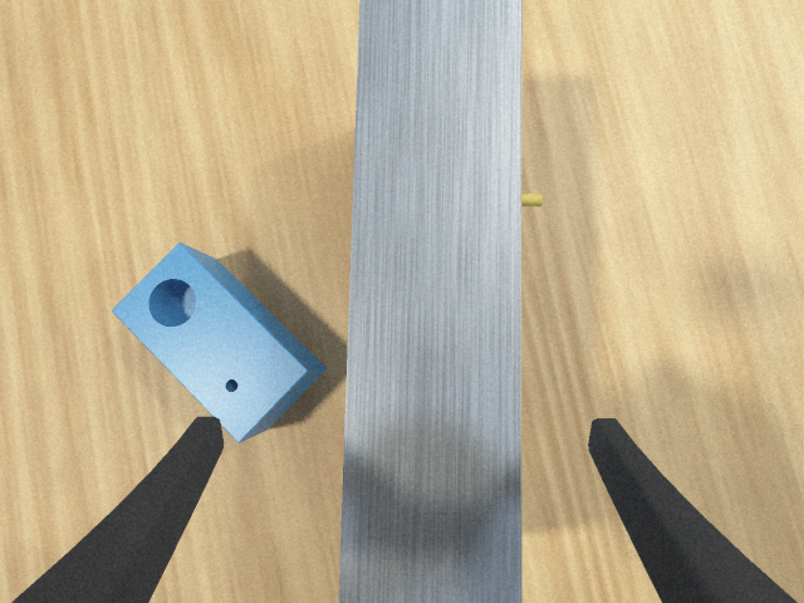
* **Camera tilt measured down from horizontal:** 83°
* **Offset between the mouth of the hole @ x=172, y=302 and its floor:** 1.7 centimetres
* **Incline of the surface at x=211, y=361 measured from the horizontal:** 0°
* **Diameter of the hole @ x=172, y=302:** 2.1 centimetres
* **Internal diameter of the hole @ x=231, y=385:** 0.5 centimetres
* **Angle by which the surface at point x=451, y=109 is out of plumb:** 90°
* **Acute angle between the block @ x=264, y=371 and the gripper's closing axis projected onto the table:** 44°
